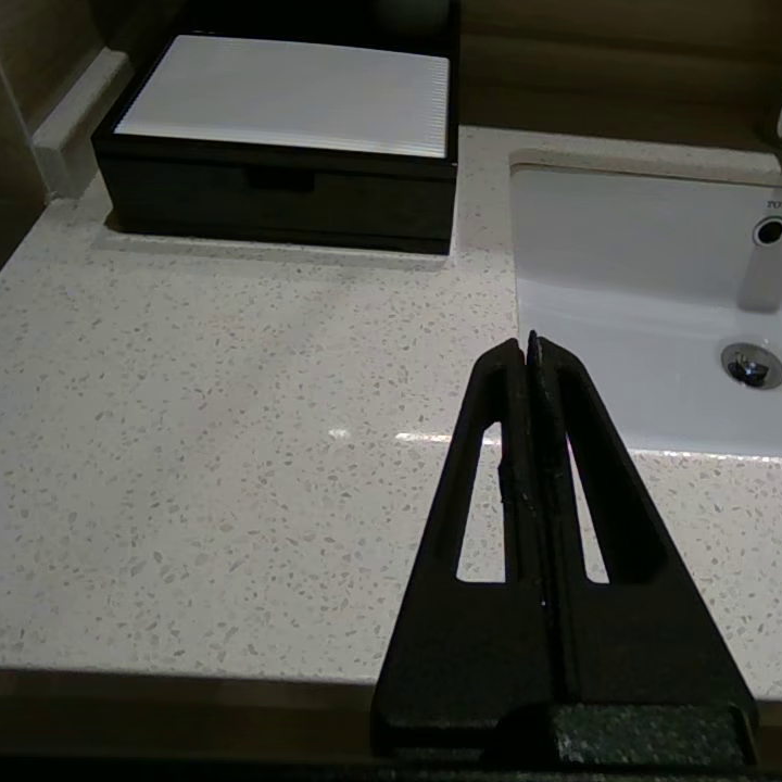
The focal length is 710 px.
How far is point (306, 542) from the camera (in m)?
0.32
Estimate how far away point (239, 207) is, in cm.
43.9
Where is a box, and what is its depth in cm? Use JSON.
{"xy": [281, 163], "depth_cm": 41.7}
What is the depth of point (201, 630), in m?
0.29
